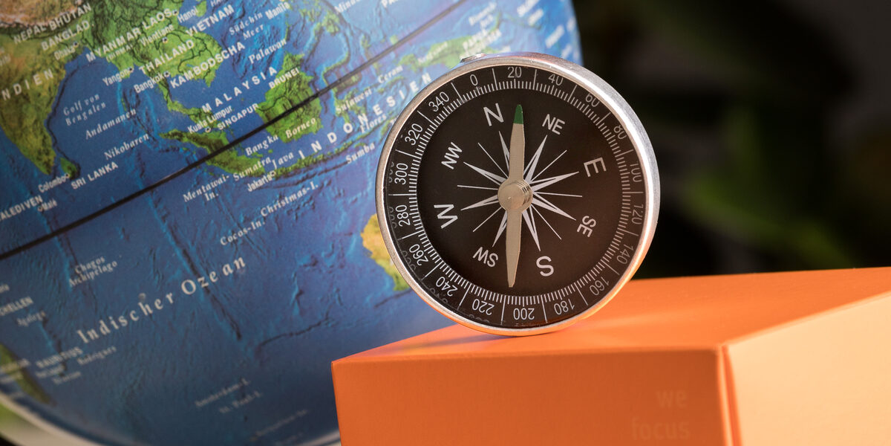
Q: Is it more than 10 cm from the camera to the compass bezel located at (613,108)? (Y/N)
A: Y
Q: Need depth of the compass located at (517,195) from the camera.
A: 17.4 cm
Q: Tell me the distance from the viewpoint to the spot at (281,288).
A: 18.9 cm
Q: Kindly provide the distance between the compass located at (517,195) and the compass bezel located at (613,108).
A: 2.1 cm
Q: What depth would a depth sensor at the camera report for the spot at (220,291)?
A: 18.7 cm
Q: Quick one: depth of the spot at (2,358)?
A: 19.5 cm
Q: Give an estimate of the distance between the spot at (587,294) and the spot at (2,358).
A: 10.7 cm
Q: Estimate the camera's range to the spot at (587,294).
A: 17.1 cm
